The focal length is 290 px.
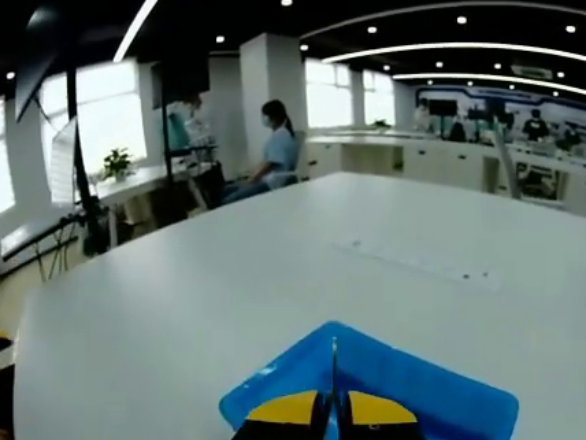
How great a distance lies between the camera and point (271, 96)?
11.853ft

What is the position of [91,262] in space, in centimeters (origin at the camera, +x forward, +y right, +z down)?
(56.4, -48.7, 8.4)

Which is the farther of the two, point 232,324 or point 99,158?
point 99,158

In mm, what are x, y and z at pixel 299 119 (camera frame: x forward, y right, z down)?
(3957, 60, -1427)

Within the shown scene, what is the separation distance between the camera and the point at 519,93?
3669mm

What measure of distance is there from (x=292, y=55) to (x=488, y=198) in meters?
3.735

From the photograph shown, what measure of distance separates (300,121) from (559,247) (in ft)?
12.796

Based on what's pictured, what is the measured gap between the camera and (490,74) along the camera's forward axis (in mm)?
3876

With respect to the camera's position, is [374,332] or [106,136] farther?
[106,136]

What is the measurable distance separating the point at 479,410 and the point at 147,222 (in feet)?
9.801

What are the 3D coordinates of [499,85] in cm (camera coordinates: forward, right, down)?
(390.7, 363.7, -263.1)

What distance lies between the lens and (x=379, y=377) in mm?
199

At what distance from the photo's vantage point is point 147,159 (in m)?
3.798

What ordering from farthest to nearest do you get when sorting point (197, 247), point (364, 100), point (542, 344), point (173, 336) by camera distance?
point (364, 100)
point (197, 247)
point (173, 336)
point (542, 344)

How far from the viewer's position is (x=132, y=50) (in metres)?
3.135

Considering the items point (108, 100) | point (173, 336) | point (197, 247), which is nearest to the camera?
point (173, 336)

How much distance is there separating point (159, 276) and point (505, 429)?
516mm

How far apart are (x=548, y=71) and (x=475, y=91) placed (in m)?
1.584

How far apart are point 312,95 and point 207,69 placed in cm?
376.3

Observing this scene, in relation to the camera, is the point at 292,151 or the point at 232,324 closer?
the point at 232,324

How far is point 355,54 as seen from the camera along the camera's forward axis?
4.488 m

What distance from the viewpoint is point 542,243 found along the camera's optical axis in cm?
41.8

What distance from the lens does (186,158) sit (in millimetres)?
2234
